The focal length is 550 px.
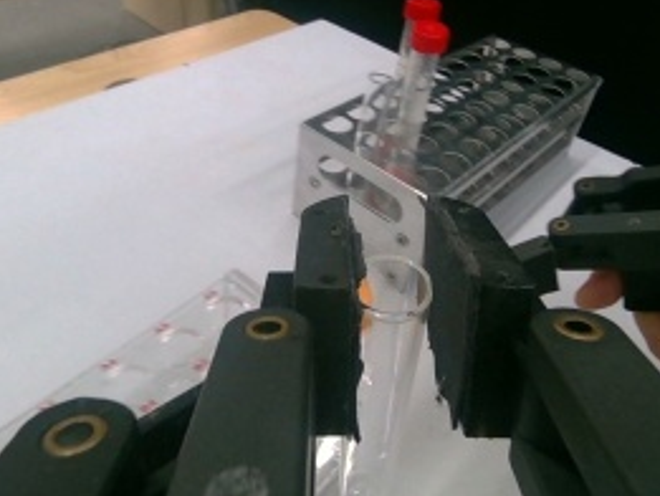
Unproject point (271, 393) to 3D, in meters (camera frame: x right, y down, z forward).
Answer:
(-0.006, 0.016, 0.061)

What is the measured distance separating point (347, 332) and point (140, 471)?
33mm

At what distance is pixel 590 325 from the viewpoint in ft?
0.235

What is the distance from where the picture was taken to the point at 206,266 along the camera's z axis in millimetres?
339

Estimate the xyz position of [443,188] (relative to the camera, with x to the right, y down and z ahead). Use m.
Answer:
(0.063, -0.033, 0.303)

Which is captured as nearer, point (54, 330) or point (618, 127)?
point (54, 330)

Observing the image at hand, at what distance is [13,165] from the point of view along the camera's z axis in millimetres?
385

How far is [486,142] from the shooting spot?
342 millimetres

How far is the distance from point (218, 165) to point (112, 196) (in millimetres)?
80

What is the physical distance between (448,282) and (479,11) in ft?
3.505

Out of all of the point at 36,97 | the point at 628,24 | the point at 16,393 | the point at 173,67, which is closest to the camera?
the point at 16,393

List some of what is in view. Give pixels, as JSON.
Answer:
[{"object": "uncapped clear tube", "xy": [378, 398]}]

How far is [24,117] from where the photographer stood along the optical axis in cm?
42.7

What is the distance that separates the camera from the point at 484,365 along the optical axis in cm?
8.1

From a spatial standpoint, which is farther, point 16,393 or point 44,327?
point 44,327

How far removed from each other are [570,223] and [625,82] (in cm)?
83.4

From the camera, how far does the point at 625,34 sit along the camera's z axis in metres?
0.853

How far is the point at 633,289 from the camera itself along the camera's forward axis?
20.1 centimetres
